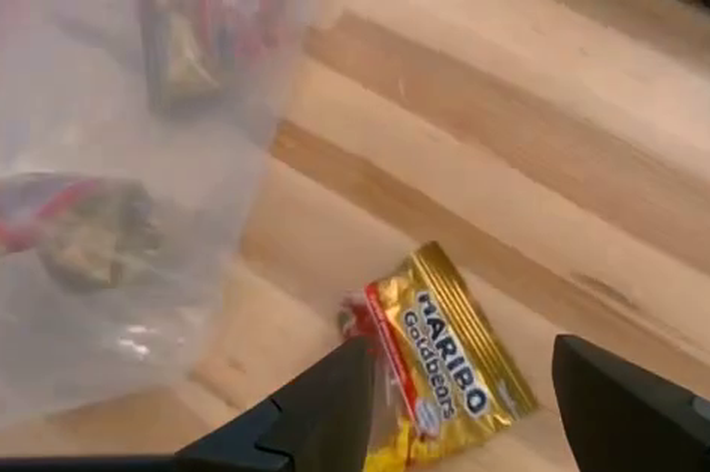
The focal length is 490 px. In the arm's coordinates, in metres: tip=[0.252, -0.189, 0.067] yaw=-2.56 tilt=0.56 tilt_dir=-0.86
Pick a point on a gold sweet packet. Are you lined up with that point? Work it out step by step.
Gold sweet packet: at (453, 397)
Going straight down, the gripper lands at: (468, 358)
Error right in the image ≈ -0.006 m
Error up in the image ≈ -0.014 m
Image right, in the arm's axes = (cos(yaw), sin(yaw)) = (cos(-2.56), sin(-2.56)) = (-0.836, -0.549)
Image up, in the arm's axes = (-sin(yaw), cos(yaw)) = (0.549, -0.836)
Move = error right × image right + error up × image up = -0.006 × (-0.836, -0.549) + (-0.014) × (0.549, -0.836) = (-0.003, 0.015) m
New position = tip + move = (0.252, -0.189) + (-0.003, 0.015) = (0.249, -0.174) m
Length of the move = √((-0.003)² + 0.015²) = 0.015 m
Lined up (within 0.02 m)? 0.015 < 0.02, so yes
